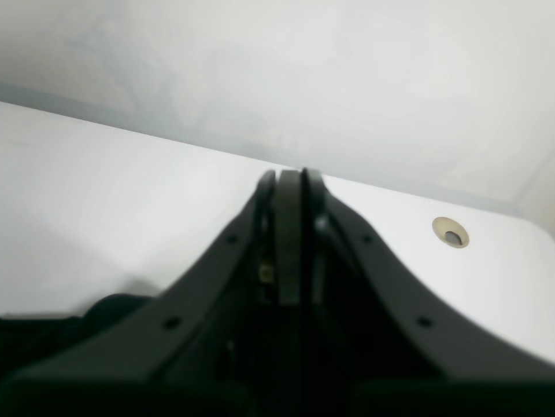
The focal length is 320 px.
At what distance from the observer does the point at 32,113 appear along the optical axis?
533 mm

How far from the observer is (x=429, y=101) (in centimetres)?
52.0

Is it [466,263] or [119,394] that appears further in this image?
[466,263]

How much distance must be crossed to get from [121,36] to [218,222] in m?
0.352

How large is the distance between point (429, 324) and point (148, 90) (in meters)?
0.619

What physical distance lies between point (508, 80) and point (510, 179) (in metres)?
0.199

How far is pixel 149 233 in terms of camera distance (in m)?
0.423

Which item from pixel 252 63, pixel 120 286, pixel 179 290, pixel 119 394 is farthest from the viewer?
pixel 252 63

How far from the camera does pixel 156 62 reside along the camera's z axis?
0.546 meters

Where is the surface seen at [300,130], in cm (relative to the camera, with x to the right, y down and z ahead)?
(4.4, -14.3, 57.8)

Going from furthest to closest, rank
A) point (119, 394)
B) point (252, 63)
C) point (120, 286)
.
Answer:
1. point (252, 63)
2. point (120, 286)
3. point (119, 394)

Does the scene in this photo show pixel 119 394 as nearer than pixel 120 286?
Yes

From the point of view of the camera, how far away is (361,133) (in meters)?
0.568

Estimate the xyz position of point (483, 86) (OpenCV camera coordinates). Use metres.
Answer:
(0.338, -0.200, 0.494)

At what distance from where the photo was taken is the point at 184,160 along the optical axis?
525 millimetres

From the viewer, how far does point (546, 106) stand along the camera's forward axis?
49.6cm

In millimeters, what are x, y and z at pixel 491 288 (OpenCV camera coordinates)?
(325, 122, 457)

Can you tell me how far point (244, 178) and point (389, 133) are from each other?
274 mm

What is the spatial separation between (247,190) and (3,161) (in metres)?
0.333

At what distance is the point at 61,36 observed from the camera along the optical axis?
54.4 centimetres

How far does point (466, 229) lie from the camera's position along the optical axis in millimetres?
535

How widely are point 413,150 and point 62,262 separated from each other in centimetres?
56.4
